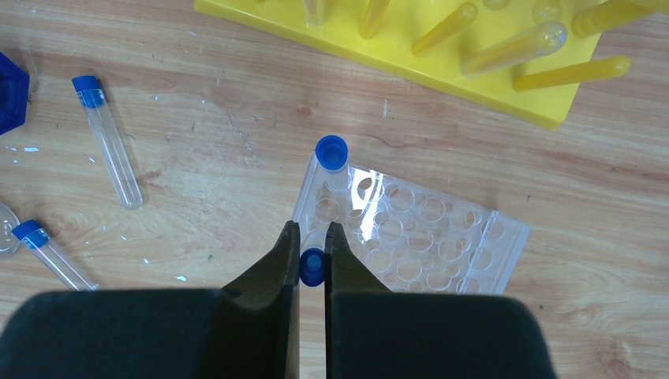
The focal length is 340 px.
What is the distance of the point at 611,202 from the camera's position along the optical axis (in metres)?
0.228

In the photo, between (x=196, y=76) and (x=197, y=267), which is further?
(x=197, y=267)

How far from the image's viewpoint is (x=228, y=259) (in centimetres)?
23.0

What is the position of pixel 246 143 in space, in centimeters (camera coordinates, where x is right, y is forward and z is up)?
(-5.4, 21.7, 2.8)

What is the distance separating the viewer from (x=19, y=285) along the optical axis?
231mm

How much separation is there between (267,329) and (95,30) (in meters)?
0.236

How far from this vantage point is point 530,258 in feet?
0.765

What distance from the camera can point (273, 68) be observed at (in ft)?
0.687

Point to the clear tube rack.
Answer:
(442, 237)

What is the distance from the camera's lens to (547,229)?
0.754 ft

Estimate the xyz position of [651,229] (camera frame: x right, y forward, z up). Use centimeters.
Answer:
(22.0, 23.1, -2.9)

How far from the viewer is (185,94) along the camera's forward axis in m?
0.211

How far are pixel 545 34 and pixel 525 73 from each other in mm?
83

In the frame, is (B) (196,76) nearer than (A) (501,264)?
Yes

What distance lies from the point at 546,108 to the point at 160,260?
266mm

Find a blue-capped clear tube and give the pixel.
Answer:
(313,267)

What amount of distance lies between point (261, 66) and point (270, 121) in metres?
0.034

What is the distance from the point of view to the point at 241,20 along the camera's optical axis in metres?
0.201
